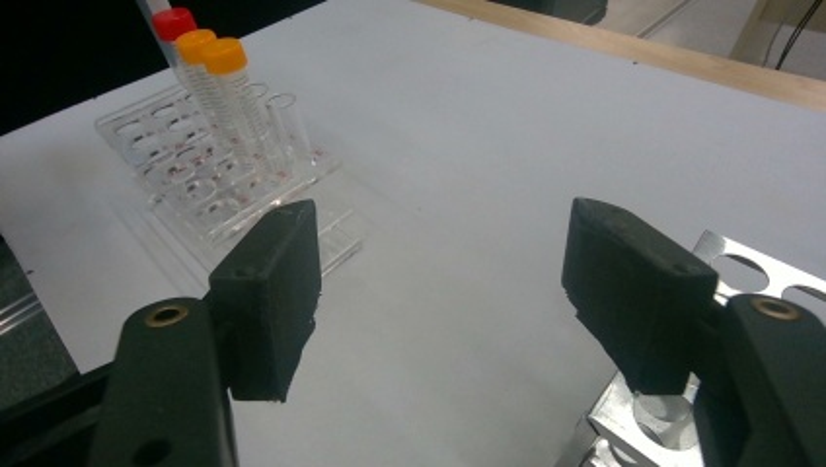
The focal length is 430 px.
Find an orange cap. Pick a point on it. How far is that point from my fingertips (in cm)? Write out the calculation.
Where the fingertips would meet: at (446, 258), depth: about 11.2 cm
Orange cap: at (223, 53), depth: about 21.0 cm
Ahead = object depth - fingertip depth = 21.0 - 11.2 = 9.8 cm
Right of the fingertips: about -10.4 cm
Down from the fingertips: about -9.7 cm
Distance = sqrt(ahead^2 + right^2 + down^2) = sqrt(9.8^2 + (-10.4)^2 + (-9.7)^2) = 17.3 cm
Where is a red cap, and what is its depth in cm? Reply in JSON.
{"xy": [174, 22], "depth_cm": 23.3}
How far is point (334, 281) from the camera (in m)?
0.261
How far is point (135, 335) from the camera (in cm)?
6.2
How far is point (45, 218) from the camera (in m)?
0.317
